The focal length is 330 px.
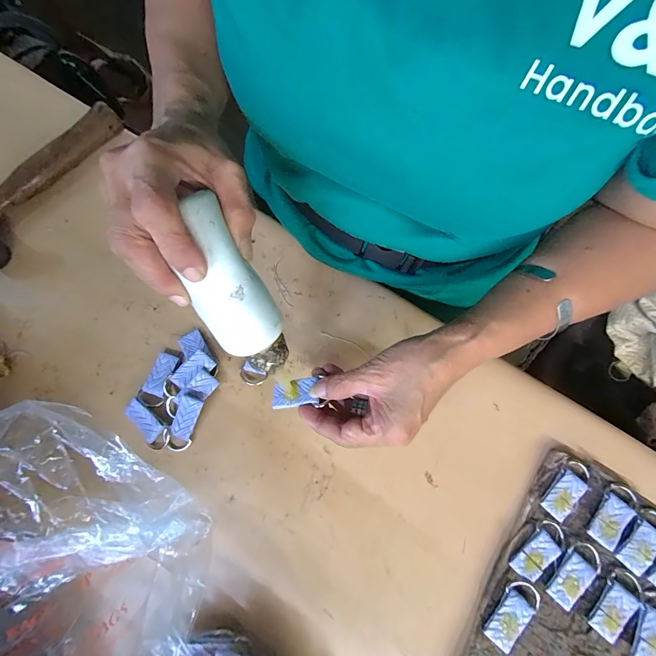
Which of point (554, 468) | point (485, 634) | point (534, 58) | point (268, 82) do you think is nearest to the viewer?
point (534, 58)

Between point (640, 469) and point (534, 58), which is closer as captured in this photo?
point (534, 58)

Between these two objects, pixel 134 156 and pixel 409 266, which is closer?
pixel 134 156

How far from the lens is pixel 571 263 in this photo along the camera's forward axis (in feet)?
0.73

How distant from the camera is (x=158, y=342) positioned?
0.31 m

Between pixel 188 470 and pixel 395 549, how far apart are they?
0.18 m

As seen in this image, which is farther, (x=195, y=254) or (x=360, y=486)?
(x=360, y=486)

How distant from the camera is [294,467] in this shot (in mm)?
282

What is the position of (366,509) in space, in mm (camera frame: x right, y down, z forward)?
(32, 150, 273)

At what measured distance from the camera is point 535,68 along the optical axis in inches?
5.66

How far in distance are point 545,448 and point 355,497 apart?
167 millimetres

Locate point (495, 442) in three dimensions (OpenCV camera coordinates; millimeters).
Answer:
(143, 99, 284)

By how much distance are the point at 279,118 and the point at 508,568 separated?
0.36 metres

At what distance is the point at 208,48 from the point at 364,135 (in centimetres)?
15.1

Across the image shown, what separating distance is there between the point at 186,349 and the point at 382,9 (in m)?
0.27

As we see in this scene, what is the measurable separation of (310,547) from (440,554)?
0.10m

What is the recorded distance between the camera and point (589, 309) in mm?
225

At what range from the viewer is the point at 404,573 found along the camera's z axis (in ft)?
0.85

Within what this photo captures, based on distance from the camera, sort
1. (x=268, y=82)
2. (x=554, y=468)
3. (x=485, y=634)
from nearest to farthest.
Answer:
1. (x=268, y=82)
2. (x=485, y=634)
3. (x=554, y=468)

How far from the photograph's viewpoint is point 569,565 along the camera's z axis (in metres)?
0.25

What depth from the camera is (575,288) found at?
8.67 inches

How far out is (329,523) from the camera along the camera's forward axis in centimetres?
27.1

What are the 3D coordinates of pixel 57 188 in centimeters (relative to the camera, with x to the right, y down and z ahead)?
(-28.7, -14.8, 35.1)
